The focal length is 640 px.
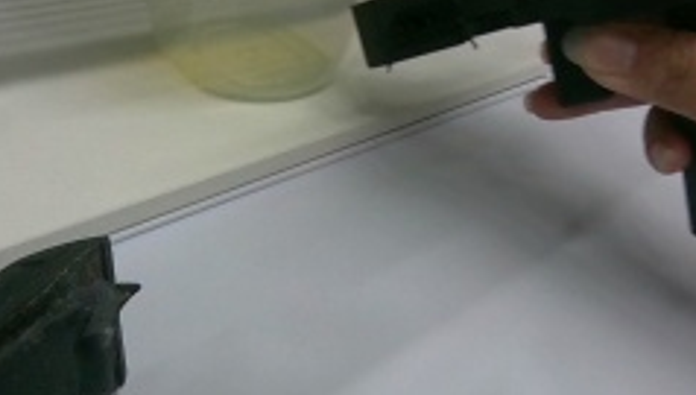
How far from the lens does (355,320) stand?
0.200 m

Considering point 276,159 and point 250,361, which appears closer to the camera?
point 250,361

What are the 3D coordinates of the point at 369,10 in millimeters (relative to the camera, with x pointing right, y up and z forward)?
(8, 65, 228)

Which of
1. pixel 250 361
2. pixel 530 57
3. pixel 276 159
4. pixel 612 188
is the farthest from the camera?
pixel 530 57

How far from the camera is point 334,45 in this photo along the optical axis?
258 millimetres

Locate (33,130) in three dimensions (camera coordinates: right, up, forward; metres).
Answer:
(-0.106, 0.022, 0.219)

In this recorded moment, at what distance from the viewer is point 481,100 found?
32.0 cm

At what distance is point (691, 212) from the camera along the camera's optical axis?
214 millimetres

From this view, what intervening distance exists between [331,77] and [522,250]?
4.28 inches

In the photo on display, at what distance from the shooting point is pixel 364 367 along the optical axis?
187 millimetres

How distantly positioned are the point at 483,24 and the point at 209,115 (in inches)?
4.21

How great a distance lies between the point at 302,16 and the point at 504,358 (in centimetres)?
14.0

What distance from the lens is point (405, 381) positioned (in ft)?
0.608

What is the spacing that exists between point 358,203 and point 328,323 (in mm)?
62

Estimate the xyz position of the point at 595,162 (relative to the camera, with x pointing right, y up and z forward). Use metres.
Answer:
(0.118, 0.017, 0.301)

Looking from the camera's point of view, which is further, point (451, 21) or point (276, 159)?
point (276, 159)

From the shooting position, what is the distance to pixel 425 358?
19.4 cm

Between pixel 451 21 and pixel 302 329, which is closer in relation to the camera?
pixel 302 329

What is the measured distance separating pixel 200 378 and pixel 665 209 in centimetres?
21.8

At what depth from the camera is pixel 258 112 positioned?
25.4 centimetres

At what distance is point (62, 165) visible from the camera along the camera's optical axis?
209mm

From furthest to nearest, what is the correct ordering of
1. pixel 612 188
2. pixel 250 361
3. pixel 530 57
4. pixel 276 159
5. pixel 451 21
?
pixel 530 57, pixel 612 188, pixel 276 159, pixel 451 21, pixel 250 361

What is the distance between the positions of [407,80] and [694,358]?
0.550 ft
